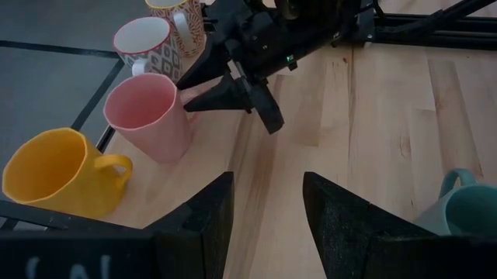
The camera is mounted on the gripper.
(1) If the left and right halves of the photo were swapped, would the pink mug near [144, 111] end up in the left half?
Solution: no
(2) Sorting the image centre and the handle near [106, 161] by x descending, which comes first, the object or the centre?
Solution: the centre
